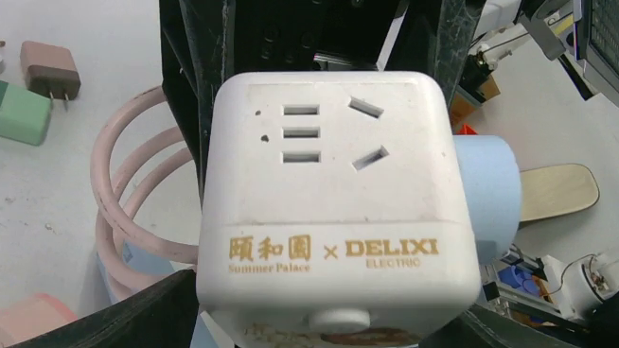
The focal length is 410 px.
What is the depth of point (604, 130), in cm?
216.3
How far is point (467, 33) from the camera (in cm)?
13.7
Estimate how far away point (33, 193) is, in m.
0.339
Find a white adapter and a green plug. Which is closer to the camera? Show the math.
White adapter: at (338, 265), depth ≈ 7.5 cm
Green plug: at (14, 109), depth ≈ 33.5 cm
Compare the depths: 7.5 < 33.5
Closer to the camera: white adapter
